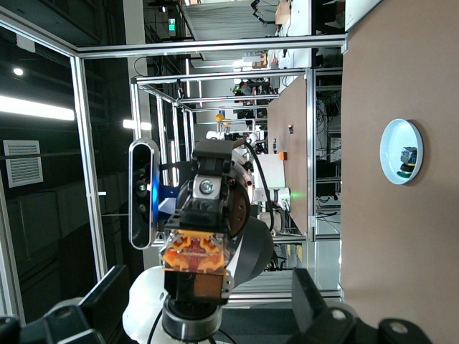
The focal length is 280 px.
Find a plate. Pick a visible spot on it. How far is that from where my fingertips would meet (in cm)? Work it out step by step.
Where the fingertips would meet: at (212, 274), depth ≈ 16.4 cm
Plate: at (400, 137), depth ≈ 76.6 cm
Ahead = object depth - fingertip depth = 76.6 - 16.4 = 60.2 cm
Right of the fingertips ≈ 48.2 cm
Down from the fingertips ≈ -15.8 cm
Distance = √(ahead² + right² + down²) = √(60.2² + 48.2² + (-15.8)²) = 78.7 cm
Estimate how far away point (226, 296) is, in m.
0.16
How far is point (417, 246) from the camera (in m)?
0.73
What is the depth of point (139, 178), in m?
0.30
